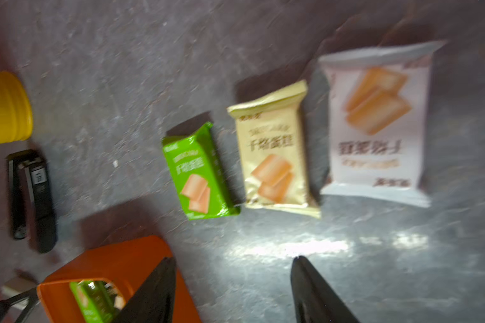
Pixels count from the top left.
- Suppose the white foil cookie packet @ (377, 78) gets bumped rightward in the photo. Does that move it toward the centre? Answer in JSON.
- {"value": "no"}
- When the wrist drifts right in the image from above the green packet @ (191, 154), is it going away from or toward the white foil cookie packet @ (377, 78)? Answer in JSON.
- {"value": "toward"}
